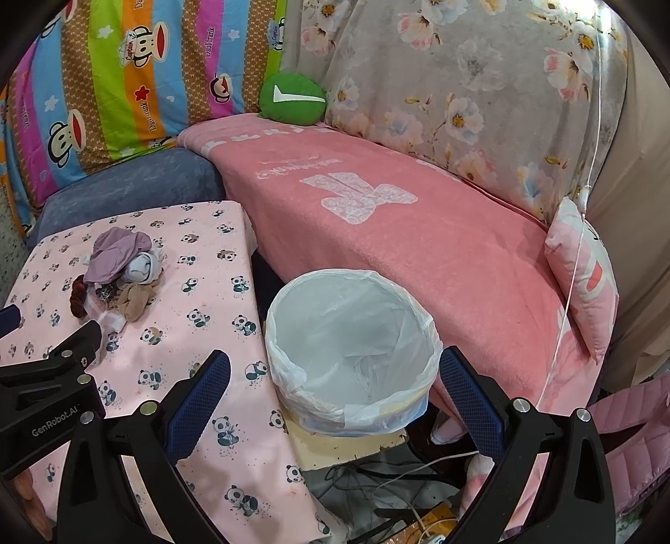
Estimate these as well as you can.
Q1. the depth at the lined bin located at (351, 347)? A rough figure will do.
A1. Close to 54 centimeters.

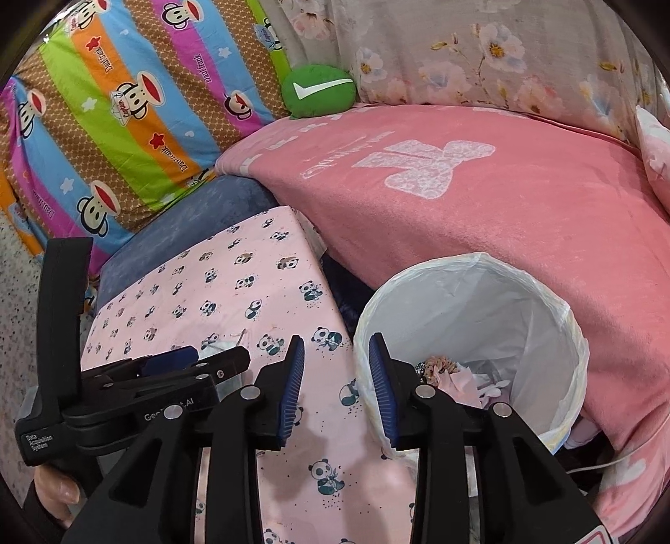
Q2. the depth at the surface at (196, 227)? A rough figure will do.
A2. Close to 70 centimeters.

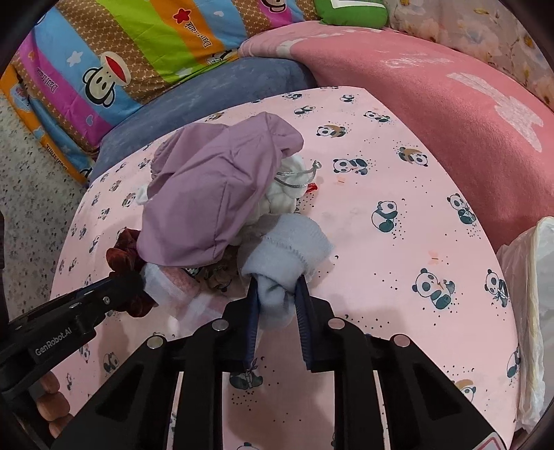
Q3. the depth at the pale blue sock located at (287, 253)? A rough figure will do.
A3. Close to 12 centimeters.

